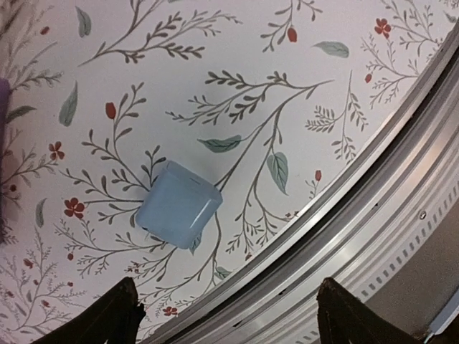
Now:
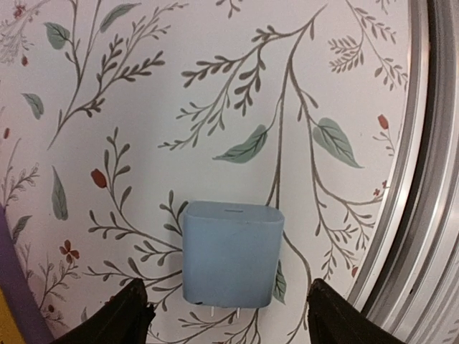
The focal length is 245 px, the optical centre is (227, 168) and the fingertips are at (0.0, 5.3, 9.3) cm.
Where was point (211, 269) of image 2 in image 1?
[164, 210]
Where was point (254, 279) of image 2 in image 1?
[185, 229]
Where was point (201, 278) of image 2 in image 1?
[153, 213]
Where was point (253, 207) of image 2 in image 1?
[206, 183]
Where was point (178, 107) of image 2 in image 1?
[193, 94]
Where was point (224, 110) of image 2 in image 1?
[221, 113]
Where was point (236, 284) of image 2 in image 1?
[174, 226]
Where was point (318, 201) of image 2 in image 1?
[247, 200]
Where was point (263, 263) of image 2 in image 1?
[196, 223]
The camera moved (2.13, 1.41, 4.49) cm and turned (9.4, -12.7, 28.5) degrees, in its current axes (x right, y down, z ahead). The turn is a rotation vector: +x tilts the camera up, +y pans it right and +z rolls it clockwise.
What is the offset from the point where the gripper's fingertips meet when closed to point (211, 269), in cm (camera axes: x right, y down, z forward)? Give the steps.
Match in image 1: (164, 210)
Lens distortion: small
Without the rotation = (164, 210) rotated by (-9.4, 12.7, -28.5) degrees = (254, 263)
Shift in x = 254 − 211 = 43 px
Pixels from centre = 254 − 227 = 27 px
Depth = (focal length × move right − pixels from centre × move ahead) / shift = (245 × 2.13 − 27 × 4.49) / 43 = (521.85 − 121.23) / 43 = 400.62 / 43 = 9.3 cm
Right of the camera ≈ -0.6 cm
Down from the camera ≈ 4.1 cm
From the fingertips = (right, down, depth) − fingertips = (-0.6, 4.1, 9.3) − (0.0, 5.3, 9.3) = (-0.6, -1.2, 0.0) cm
Would the fingertips close on that exact spot? maybe
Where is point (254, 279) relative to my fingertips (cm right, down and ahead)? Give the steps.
Match in image 1: (185, 229)
Lens distortion: small
Without the rotation = (185, 229) rotated by (-9.4, 12.7, -28.5) degrees = (283, 273)
Shift in x = 283 − 254 = 29 px
Pixels from centre = 283 − 227 = 56 px
Depth = (focal length × move right − pixels from centre × move ahead) / shift = (245 × 2.13 − 56 × 4.49) / 29 = (521.85 − 251.44) / 29 = 270.41 / 29 = 9.3 cm
Right of the camera ≈ 1.1 cm
Down from the camera ≈ 4.6 cm
From the fingertips = (right, down, depth) − fingertips = (1.1, 4.6, 9.3) − (0.0, 5.3, 9.3) = (1.1, -0.7, 0.0) cm
Would the fingertips close on that exact spot? yes
